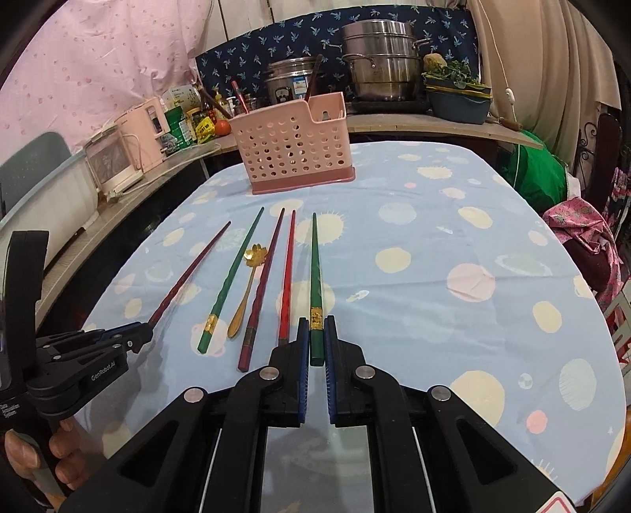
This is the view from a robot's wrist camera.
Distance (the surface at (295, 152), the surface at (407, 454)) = 39.4 cm
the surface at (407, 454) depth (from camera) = 3.9 cm
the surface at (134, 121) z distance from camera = 53.4 cm
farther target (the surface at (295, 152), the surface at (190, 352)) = the surface at (295, 152)
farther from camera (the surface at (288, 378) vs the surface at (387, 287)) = the surface at (387, 287)
